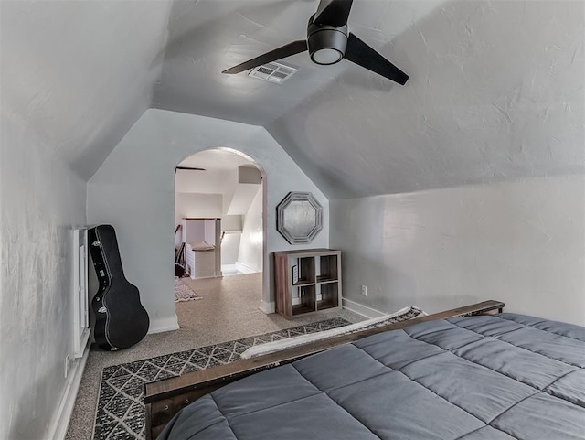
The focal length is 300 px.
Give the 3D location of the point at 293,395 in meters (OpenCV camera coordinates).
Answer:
(0.00, 0.57, 0.98)

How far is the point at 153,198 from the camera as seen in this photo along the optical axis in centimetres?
322

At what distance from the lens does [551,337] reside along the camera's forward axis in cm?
148

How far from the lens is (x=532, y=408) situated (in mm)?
917

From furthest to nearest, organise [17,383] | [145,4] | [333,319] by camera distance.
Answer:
[333,319] > [145,4] > [17,383]

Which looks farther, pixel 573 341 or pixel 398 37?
pixel 398 37

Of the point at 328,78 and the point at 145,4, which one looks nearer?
the point at 145,4

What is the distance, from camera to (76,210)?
7.64ft

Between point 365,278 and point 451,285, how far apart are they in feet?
3.64

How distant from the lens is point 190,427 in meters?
0.86

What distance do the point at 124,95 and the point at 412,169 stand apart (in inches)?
95.3

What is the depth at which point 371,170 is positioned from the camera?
10.5ft

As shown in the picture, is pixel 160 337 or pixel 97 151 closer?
pixel 97 151

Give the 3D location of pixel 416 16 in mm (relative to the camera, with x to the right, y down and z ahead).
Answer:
(693, -1140, 1695)

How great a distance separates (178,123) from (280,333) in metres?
2.52

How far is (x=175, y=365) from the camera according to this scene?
249 centimetres

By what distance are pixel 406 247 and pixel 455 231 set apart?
0.57 m

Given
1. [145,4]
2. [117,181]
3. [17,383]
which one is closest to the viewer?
[17,383]

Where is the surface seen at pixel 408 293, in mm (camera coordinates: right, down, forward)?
(1210, 765, 3172)

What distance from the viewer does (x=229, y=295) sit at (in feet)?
15.2

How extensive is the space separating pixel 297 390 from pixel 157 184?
9.25 feet

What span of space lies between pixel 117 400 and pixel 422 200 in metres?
3.01

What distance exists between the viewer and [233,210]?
6957mm
